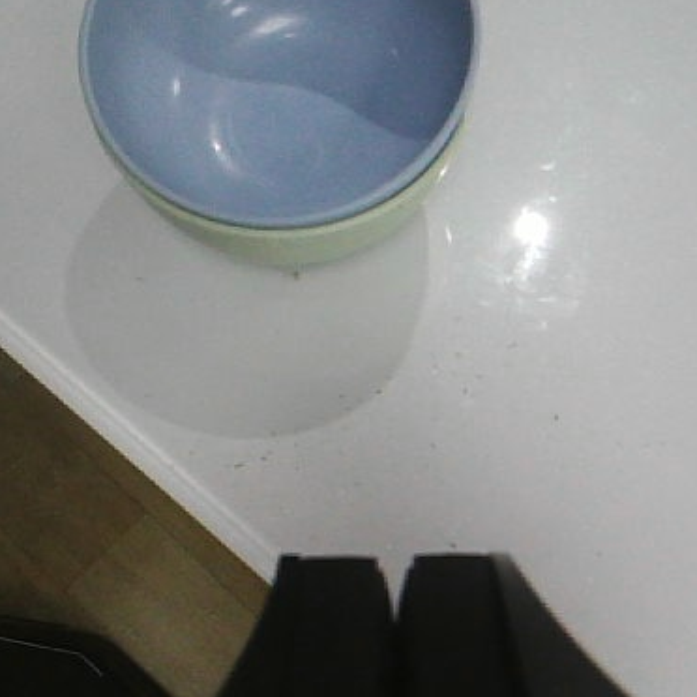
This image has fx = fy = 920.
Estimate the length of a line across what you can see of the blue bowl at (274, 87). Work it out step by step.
Actual span ≈ 12.9 cm
Edges: (83, 88), (467, 88)
Span in pixels = 467 − 83 = 384 px
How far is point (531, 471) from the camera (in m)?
0.330
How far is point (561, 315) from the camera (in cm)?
35.5
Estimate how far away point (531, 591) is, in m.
0.103
